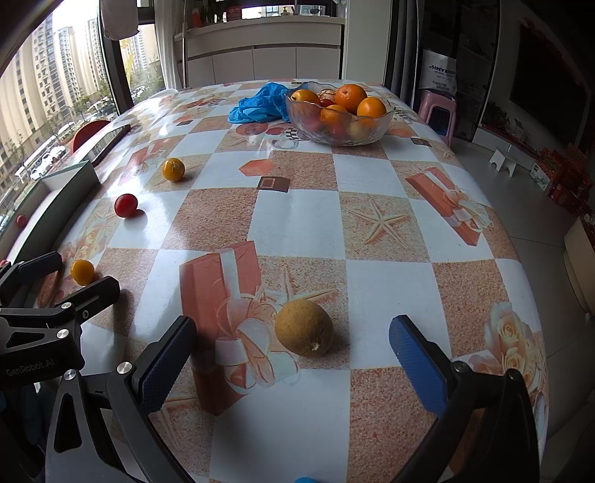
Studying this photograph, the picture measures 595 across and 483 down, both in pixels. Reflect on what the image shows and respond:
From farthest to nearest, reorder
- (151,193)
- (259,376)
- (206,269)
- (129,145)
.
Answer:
(129,145) → (151,193) → (206,269) → (259,376)

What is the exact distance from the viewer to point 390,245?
0.146 meters

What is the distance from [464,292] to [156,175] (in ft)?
0.980

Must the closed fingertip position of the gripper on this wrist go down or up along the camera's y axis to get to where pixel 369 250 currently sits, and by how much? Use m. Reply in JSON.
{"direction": "up", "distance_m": 0.038}

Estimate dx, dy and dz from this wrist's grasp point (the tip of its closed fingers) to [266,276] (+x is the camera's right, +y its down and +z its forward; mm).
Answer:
(-16, -23, 4)

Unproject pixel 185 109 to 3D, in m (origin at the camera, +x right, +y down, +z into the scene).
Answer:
(-0.217, -0.296, 0.362)

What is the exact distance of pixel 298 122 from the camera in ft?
0.696

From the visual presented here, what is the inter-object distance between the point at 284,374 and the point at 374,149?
240mm

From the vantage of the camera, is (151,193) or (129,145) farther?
(129,145)

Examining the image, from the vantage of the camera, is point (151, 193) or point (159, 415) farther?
point (151, 193)

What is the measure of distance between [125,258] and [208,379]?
0.113 m

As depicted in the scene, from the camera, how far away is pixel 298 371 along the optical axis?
10.1 cm

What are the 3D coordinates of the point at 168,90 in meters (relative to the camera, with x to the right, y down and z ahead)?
(-0.727, -0.962, 0.943)

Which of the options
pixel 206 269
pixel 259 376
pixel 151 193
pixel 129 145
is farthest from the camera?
pixel 129 145

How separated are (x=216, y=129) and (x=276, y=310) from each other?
0.864 ft

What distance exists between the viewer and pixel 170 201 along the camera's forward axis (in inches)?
6.99

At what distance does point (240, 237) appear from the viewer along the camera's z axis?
151 mm

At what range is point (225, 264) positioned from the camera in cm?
13.8

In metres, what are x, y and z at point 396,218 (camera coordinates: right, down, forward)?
(0.080, -0.027, 0.161)

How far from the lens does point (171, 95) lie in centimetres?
47.5

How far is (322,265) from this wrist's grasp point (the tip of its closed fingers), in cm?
3.5

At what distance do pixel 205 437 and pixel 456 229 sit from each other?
22.1cm

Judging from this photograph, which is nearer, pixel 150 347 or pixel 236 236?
pixel 150 347

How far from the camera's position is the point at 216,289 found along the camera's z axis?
128 mm

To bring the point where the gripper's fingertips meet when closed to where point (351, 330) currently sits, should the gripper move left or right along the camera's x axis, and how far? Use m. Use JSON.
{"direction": "right", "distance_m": 0.030}

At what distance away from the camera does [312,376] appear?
9.9 cm

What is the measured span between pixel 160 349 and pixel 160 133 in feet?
1.158
